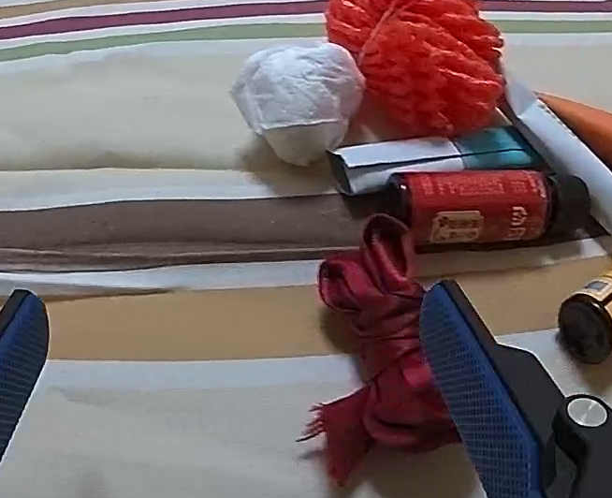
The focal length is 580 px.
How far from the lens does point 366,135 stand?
21.3 centimetres

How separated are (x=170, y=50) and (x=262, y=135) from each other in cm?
8.2

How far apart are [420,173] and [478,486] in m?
0.098

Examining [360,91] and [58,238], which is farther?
[360,91]

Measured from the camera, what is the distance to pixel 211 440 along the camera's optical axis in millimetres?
150

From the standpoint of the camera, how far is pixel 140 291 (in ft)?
0.569

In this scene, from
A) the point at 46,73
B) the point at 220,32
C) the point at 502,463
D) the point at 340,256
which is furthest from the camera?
the point at 220,32

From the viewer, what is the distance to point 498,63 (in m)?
0.206

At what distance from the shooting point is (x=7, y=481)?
135 mm

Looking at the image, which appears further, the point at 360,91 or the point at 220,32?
the point at 220,32

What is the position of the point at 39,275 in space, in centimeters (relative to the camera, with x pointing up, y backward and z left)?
(-1.1, -17.2, 8.5)

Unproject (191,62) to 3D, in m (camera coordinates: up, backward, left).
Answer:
(0.081, -0.236, 0.049)

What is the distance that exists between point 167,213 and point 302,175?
5.0 cm

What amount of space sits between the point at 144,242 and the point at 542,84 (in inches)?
7.42

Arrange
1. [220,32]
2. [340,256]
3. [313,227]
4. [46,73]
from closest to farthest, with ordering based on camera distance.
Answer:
[340,256]
[313,227]
[46,73]
[220,32]

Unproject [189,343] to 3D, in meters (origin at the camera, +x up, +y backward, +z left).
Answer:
(-0.028, -0.166, 0.034)

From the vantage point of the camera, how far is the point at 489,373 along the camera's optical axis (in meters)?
0.089

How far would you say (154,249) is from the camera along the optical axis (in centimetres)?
18.2

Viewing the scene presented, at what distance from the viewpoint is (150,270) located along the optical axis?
0.178 meters

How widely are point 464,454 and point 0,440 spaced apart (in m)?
0.120

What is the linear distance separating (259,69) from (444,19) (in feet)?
0.243

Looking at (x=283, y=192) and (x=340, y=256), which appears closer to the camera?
(x=340, y=256)

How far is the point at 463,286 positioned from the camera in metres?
0.182
